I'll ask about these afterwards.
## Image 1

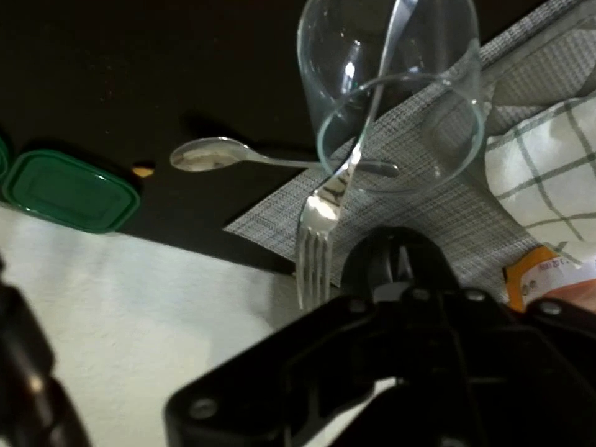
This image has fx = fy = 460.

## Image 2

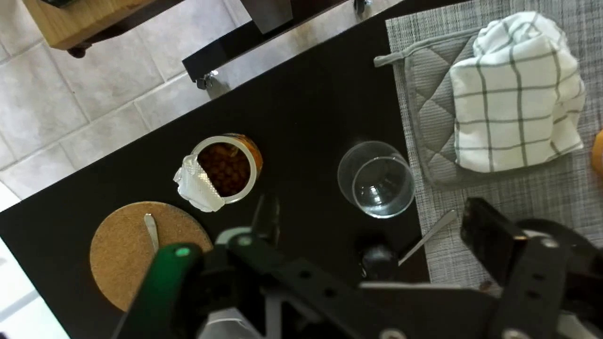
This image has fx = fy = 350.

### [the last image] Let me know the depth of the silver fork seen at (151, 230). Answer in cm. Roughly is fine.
50 centimeters

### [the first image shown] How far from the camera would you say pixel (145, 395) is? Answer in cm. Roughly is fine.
42 centimeters

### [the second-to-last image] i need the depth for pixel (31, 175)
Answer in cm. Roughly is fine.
38 centimeters

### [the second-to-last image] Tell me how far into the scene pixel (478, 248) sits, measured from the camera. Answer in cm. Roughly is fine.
46 centimeters

